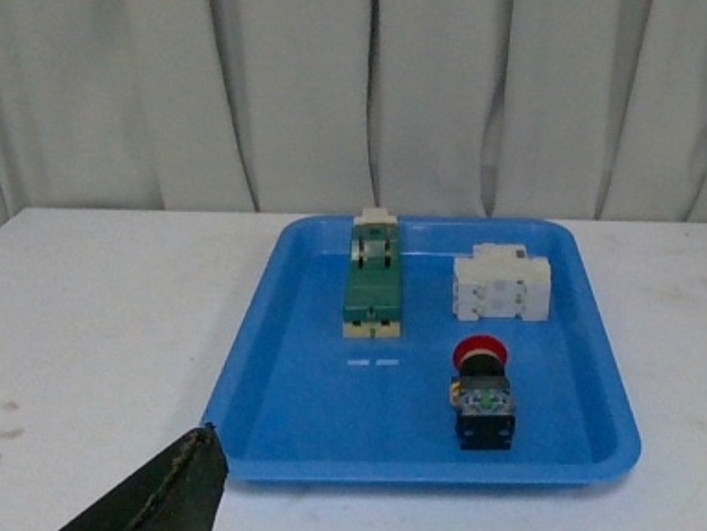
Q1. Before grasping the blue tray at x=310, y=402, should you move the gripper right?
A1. no

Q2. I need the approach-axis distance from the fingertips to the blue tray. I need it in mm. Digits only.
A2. 315

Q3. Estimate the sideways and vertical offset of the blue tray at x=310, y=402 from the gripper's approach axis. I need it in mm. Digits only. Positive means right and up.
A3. [-99, -254]

